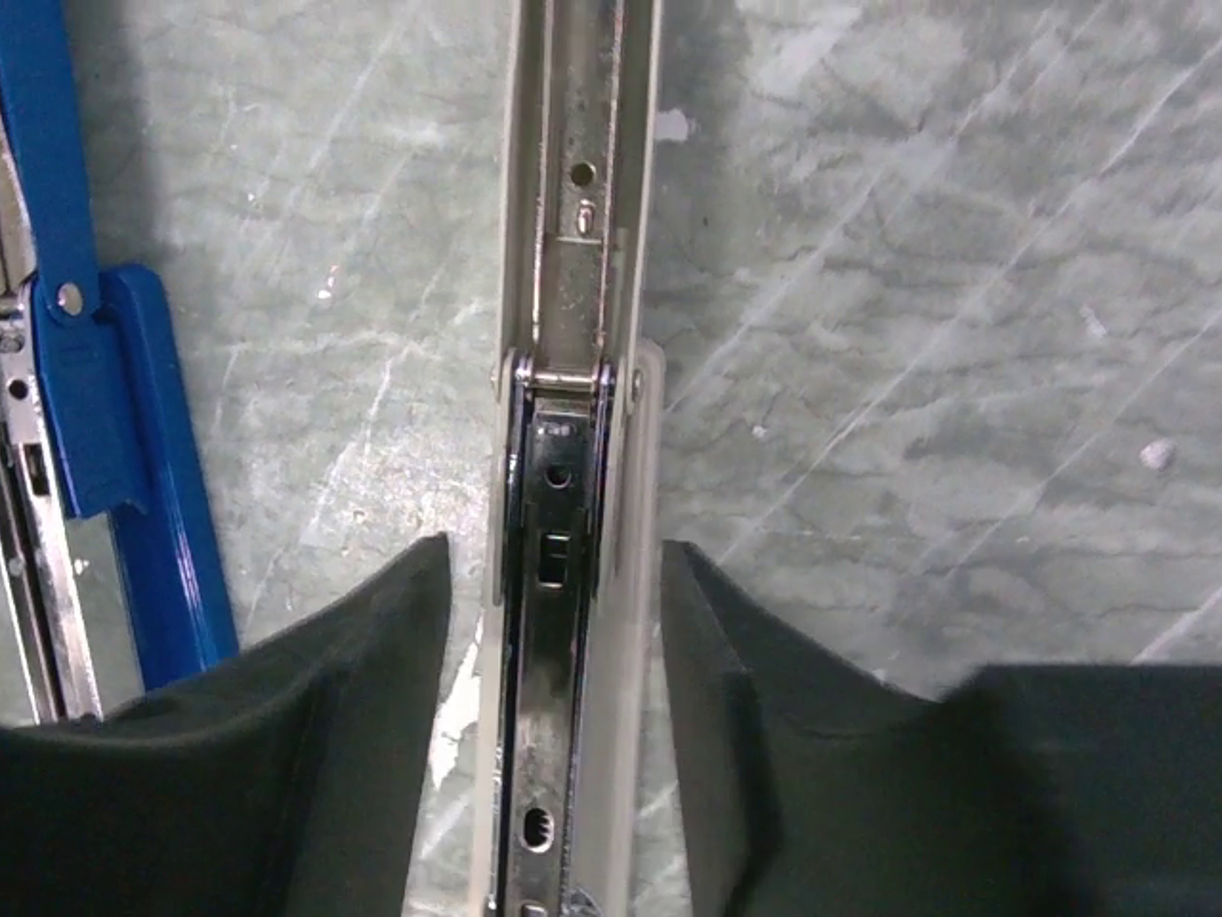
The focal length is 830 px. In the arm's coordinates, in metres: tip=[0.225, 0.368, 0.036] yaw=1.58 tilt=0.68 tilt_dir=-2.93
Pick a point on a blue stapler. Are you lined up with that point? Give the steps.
Blue stapler: pixel (65, 367)
Where the gripper would land if it went straight down: (557, 558)
Gap right in the image ≈ -0.095 m
Gap up in the image ≈ 0.034 m
Image right, in the arm's axes = (cos(yaw), sin(yaw)) = (cos(1.58), sin(1.58)) = (-0.009, 1.000)
Image up, in the arm's axes = (-sin(yaw), cos(yaw)) = (-1.000, -0.009)
Move = gap right · image right + gap up · image up = -0.095 · (-0.009, 1.000) + 0.034 · (-1.000, -0.009) = (-0.033, -0.095) m
Target = tip + move = (0.225, 0.368) + (-0.033, -0.095) = (0.192, 0.273) m
Length of the move = √((-0.033)² + (-0.095)²) = 0.101 m
Lined up (within 0.02 m)? 0.101 ≥ 0.02, so no
